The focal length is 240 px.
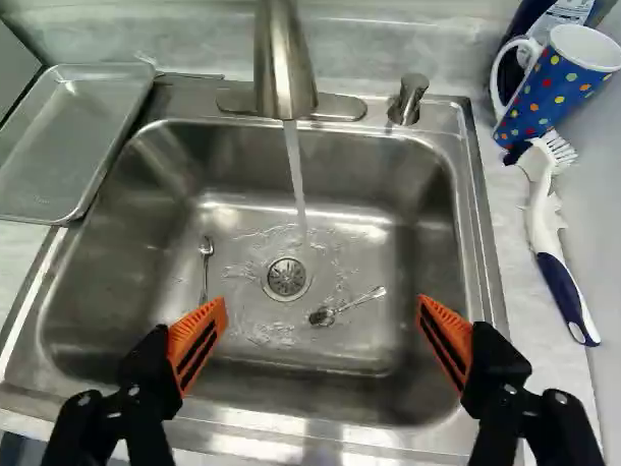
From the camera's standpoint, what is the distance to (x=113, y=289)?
1.328 ft

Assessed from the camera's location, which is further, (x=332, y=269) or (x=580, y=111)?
(x=332, y=269)

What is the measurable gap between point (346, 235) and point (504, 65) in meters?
0.374

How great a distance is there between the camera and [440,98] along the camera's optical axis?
0.431m

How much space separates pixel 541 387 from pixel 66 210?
651 mm

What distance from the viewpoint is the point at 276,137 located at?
0.440 meters

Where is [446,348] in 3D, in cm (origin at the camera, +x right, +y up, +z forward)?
(7.8, -6.7, 13.2)

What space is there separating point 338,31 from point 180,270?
1.765ft

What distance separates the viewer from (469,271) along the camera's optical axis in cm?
30.4

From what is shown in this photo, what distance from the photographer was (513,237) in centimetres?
31.8

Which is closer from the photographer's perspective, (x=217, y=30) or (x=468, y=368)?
(x=468, y=368)

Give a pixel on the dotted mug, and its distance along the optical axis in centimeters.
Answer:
[557,93], 28.2 centimeters

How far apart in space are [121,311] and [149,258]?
105mm

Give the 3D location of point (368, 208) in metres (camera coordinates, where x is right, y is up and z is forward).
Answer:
(0.128, 0.054, 0.540)

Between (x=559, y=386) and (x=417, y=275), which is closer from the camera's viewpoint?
(x=559, y=386)

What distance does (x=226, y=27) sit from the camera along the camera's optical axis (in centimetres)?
41.7

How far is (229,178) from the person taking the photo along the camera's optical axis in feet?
1.773

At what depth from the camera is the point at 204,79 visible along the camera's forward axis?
47.3 centimetres
